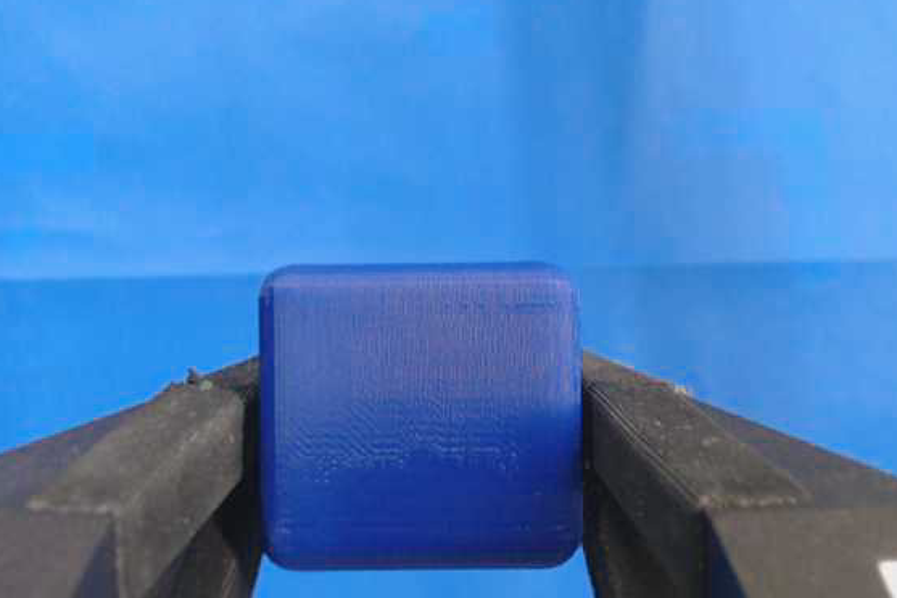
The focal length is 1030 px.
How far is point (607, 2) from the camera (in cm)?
40.4
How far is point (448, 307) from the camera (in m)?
0.136
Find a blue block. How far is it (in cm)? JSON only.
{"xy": [422, 400], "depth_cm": 13.5}
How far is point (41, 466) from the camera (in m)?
0.106
